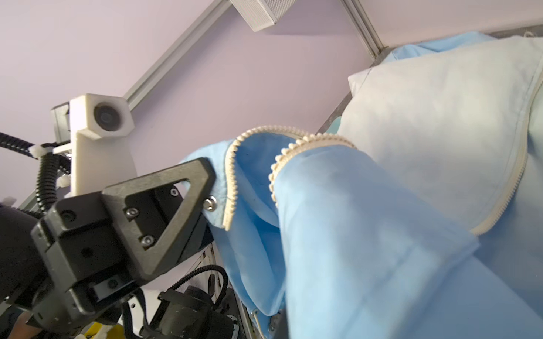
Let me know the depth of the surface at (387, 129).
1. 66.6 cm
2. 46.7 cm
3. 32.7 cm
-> 3
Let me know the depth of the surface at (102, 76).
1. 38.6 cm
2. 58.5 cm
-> 2
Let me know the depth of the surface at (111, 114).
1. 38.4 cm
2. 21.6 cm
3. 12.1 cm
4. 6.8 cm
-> 2
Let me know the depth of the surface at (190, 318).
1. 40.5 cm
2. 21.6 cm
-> 1
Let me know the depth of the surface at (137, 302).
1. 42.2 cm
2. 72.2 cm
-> 1
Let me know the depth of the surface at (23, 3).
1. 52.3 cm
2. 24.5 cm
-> 1
